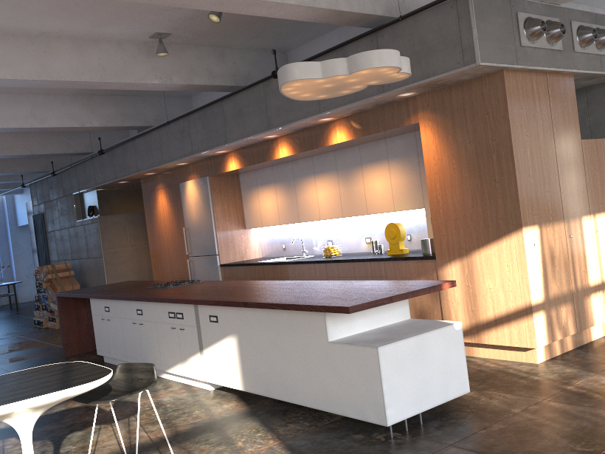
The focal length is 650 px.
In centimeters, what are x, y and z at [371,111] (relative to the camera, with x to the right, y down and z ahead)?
(77, -129, 727)

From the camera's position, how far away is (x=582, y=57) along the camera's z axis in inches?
256

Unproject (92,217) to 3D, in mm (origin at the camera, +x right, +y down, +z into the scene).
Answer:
(-4189, -192, 13153)

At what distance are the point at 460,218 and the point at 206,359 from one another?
9.39ft

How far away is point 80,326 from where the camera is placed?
391 inches

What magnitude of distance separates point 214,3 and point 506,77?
8.75 feet

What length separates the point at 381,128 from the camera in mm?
7176

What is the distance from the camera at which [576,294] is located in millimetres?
6344

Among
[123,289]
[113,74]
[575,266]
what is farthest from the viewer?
[123,289]

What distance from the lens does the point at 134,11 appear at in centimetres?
687

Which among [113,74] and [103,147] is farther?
[103,147]

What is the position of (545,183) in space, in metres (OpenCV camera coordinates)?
(2.31, -0.41, 6.15)

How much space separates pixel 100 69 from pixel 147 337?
3.16 metres

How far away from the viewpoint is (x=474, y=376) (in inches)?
229

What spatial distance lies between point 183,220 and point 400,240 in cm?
476

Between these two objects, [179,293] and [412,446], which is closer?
[412,446]

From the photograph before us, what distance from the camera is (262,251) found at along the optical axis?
10.7 metres

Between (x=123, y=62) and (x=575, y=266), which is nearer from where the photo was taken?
(x=575, y=266)

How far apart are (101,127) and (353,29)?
4702 mm

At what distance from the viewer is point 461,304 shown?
6.54 metres

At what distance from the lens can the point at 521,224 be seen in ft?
19.3

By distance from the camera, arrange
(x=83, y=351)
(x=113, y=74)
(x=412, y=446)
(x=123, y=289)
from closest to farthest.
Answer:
(x=412, y=446) → (x=113, y=74) → (x=123, y=289) → (x=83, y=351)

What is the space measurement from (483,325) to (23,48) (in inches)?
223
